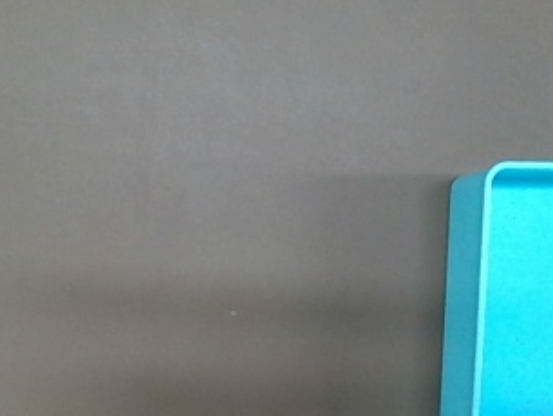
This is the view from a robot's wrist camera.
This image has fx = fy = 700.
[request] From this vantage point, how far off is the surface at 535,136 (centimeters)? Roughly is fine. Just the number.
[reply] 58
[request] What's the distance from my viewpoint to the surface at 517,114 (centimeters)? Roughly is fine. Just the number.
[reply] 58
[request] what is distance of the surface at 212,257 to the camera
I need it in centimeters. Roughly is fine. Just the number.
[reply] 56
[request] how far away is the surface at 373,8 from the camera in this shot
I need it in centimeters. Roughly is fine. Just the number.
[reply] 57
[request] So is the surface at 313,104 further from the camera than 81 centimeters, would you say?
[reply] No
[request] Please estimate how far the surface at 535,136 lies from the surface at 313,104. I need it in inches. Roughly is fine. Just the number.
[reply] 7
